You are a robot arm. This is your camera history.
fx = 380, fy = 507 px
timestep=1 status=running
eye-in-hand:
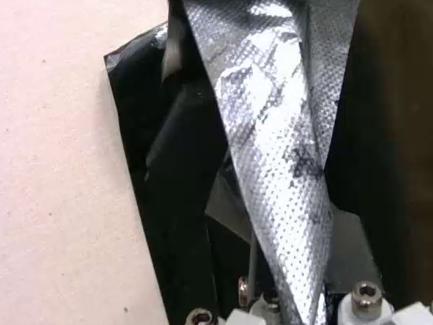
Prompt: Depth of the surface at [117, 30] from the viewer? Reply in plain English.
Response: Roughly 12.8 in.

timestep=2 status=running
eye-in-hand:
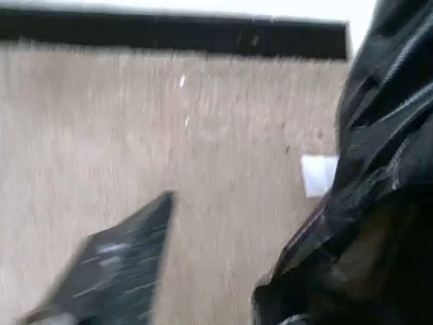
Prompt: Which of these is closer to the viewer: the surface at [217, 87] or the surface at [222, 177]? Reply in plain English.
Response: The surface at [222, 177] is closer.

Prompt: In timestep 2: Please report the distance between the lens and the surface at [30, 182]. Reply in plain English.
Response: It's about 19.2 in away.

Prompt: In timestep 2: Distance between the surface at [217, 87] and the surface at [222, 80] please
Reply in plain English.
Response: That's roughly 0.6 in.

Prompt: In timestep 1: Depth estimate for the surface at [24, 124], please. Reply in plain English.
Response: 12.3 in.

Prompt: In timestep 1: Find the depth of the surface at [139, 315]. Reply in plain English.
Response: Approximately 13.7 in.

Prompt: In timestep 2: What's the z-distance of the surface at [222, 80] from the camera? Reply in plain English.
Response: I'd estimate 22.9 in.

